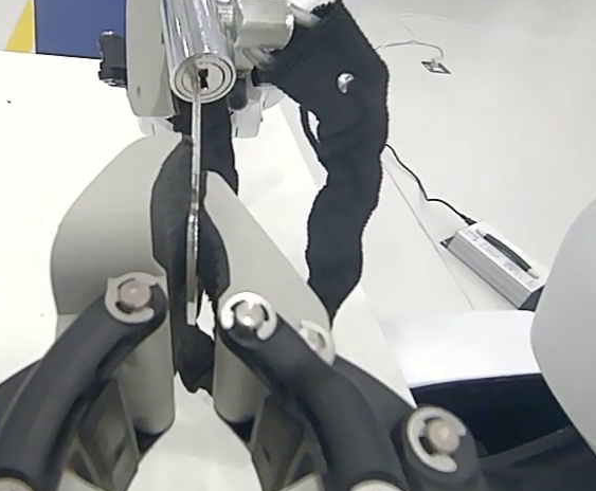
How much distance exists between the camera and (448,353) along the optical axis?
82.3cm

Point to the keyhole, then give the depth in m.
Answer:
(203,74), 0.138 m

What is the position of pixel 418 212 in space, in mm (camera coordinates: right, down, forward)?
(385, -111, 1740)

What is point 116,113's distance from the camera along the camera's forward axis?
580 millimetres

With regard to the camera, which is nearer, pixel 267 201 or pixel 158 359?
pixel 158 359

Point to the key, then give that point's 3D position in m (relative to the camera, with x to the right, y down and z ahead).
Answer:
(193,207), at (-0.025, -0.009, 0.121)

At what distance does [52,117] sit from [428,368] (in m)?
0.619

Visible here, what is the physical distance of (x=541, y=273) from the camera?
153.9cm

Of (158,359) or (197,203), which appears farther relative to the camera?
(197,203)

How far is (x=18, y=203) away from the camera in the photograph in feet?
1.427

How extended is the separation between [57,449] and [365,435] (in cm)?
4.3

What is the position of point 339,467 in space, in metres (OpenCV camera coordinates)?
(0.005, 0.029, 0.073)

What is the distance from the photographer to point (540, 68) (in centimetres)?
304.2

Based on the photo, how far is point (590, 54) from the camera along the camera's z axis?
135.46 inches

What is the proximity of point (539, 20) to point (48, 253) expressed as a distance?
4206mm

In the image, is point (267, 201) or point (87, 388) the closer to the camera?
point (87, 388)

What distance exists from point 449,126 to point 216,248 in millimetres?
2305

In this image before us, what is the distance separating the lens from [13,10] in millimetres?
1985

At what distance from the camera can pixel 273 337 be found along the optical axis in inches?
3.47
